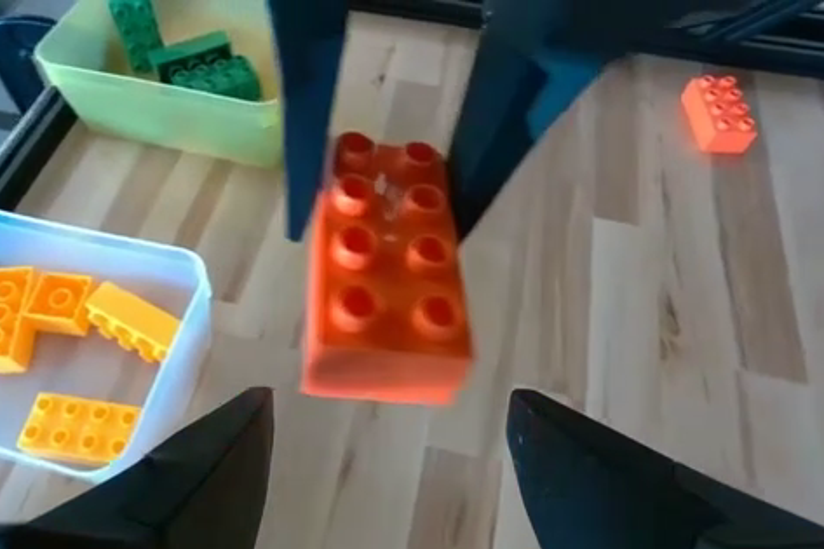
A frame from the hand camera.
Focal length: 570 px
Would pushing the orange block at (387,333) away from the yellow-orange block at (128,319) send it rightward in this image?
Yes.

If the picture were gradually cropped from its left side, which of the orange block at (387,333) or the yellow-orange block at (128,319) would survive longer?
The orange block.

